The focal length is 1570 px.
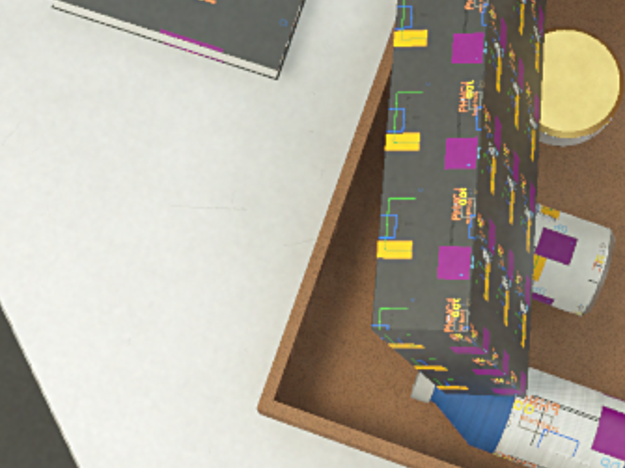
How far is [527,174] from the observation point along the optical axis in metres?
1.053

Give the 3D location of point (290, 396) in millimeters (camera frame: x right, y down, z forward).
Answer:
(-16, 118, 1144)

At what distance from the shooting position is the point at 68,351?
3.775ft

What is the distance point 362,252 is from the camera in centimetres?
116.2

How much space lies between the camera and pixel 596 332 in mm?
1154

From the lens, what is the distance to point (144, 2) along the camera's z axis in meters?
1.166

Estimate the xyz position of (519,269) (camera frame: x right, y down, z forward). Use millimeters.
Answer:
(135, 23, 1026)

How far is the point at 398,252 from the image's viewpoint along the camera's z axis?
897 mm

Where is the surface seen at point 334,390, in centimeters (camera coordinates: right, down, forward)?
(1.6, 11.4, 114.5)

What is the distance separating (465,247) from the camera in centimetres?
88.6

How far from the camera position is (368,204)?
116.8 centimetres

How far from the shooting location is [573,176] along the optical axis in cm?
117.3
